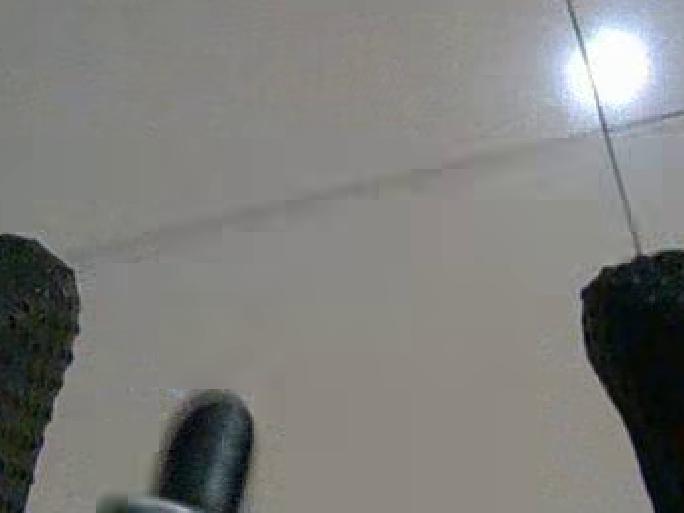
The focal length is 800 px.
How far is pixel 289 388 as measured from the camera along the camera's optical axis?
65.2 centimetres

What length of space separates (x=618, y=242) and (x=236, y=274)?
331 mm

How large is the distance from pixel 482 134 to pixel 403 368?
214 mm

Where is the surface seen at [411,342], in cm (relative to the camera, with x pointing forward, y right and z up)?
(66.5, 5.6, -7.1)

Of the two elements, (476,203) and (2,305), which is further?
(476,203)

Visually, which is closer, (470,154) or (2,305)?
(2,305)

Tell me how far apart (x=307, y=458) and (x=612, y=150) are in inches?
14.83

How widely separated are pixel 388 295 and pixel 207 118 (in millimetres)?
215

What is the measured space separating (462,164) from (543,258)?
106mm

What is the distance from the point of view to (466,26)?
70.6 cm

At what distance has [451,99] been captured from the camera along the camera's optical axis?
697 mm

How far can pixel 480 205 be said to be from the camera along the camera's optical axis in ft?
2.251

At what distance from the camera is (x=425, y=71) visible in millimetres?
698

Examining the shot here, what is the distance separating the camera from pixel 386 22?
2.286ft

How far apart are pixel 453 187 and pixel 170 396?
0.296 meters

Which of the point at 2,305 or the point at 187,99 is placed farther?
the point at 187,99

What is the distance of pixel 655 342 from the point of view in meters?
0.088

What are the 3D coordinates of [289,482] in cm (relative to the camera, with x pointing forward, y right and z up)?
(64.6, -4.4, -18.3)

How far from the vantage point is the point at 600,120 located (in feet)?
2.317

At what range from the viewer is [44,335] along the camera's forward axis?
0.285ft

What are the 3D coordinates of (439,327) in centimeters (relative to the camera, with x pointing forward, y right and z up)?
(67.0, 7.9, -5.8)
